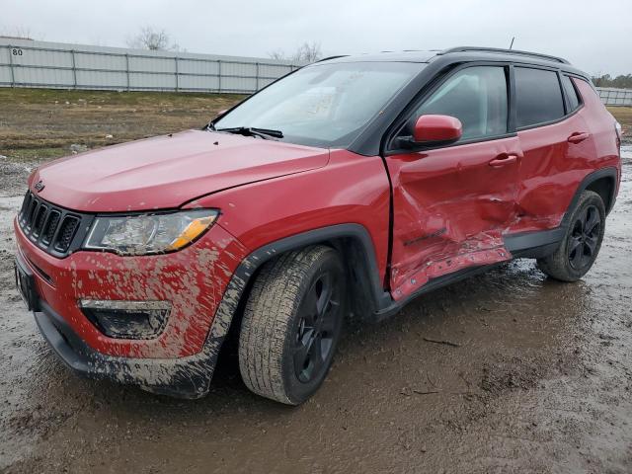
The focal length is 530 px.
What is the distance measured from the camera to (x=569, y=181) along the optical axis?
3850 millimetres

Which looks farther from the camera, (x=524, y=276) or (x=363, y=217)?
(x=524, y=276)

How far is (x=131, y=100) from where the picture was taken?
25438 mm

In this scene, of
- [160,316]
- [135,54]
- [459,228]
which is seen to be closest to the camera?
[160,316]

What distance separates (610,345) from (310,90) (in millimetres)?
2470

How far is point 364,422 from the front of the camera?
7.98ft

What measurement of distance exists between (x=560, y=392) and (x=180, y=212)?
6.96ft

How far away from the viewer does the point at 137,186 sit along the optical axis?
6.85ft

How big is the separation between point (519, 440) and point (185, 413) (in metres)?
1.51

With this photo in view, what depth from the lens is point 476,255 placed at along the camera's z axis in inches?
127

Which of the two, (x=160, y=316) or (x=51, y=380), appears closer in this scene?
(x=160, y=316)

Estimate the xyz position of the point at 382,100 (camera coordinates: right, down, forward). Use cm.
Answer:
(36, -74, 285)

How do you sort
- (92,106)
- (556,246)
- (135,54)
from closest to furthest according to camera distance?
(556,246) < (92,106) < (135,54)

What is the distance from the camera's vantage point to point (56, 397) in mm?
2506

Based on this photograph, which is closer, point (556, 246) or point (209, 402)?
point (209, 402)

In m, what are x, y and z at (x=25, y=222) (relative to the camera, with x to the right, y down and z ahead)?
(-1.38, -0.07, 2.52)

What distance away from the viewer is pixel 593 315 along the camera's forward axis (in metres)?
3.75

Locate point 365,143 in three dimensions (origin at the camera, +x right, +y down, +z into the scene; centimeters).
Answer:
(25, -46, 261)

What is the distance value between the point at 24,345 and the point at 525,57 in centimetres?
380

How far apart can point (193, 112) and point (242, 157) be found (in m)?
20.0

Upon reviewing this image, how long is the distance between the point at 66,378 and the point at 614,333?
3.32 meters

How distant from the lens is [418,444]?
7.54 ft

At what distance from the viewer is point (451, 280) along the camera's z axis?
124 inches
